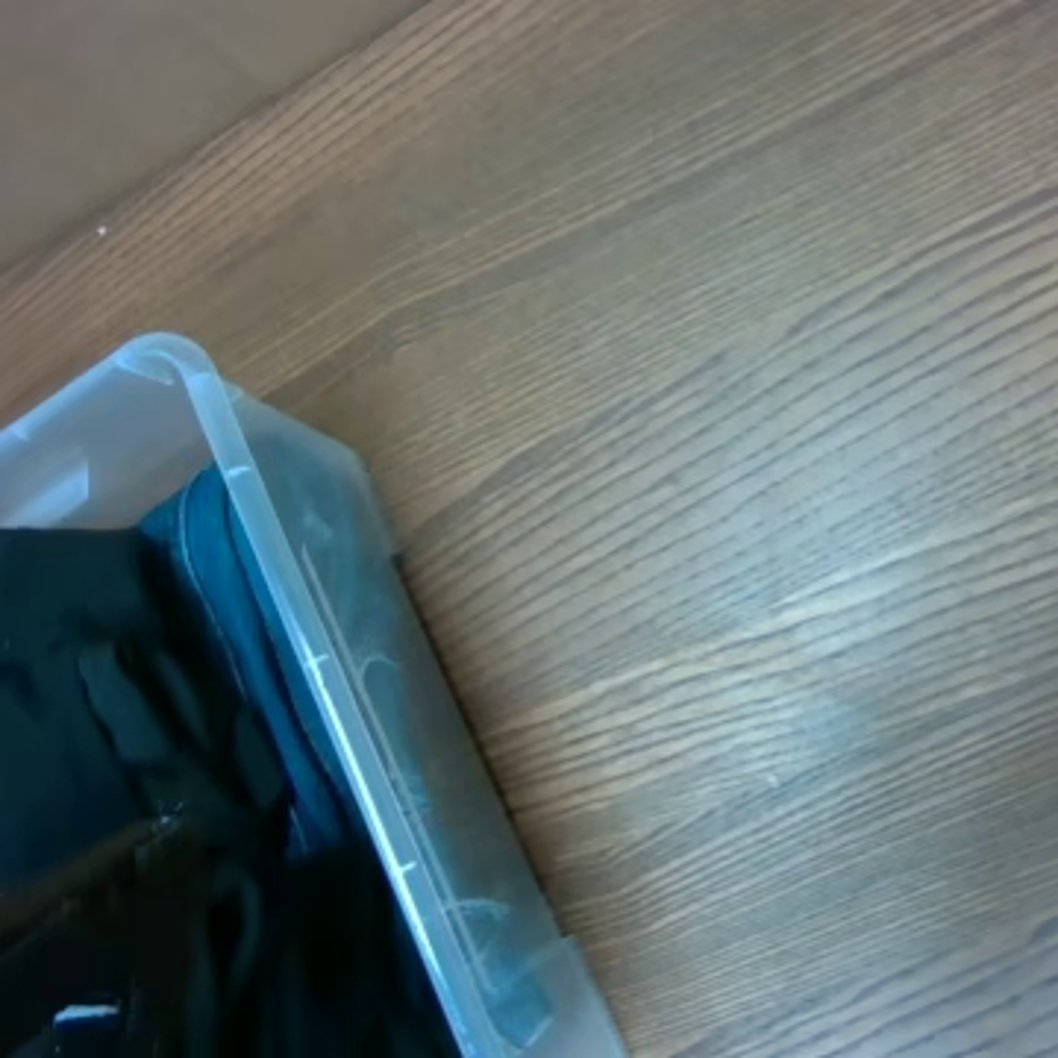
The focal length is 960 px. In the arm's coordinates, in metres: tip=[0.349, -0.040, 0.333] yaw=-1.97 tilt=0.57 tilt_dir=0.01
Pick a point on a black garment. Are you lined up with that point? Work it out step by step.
Black garment: pixel (101, 733)
Where the gripper would land: (836, 667)
Offset right in the picture ≈ -0.295 m
Offset up in the picture ≈ -0.027 m
Picture right, in the arm's axes = (cos(yaw), sin(yaw)) = (cos(-1.97), sin(-1.97)) = (-0.389, -0.921)
Picture up, in the arm's axes = (-sin(yaw), cos(yaw)) = (0.921, -0.389)
Move = offset right * picture right + offset up * picture up = -0.295 * (-0.389, -0.921) + (-0.027) * (0.921, -0.389) = (0.090, 0.282) m
Target = tip + move = (0.349, -0.040) + (0.090, 0.282) = (0.439, 0.242) m
Length of the move = sqrt(0.090^2 + 0.282^2) = 0.296 m
Lined up (within 0.02 m)? 0.296 >= 0.02, so no
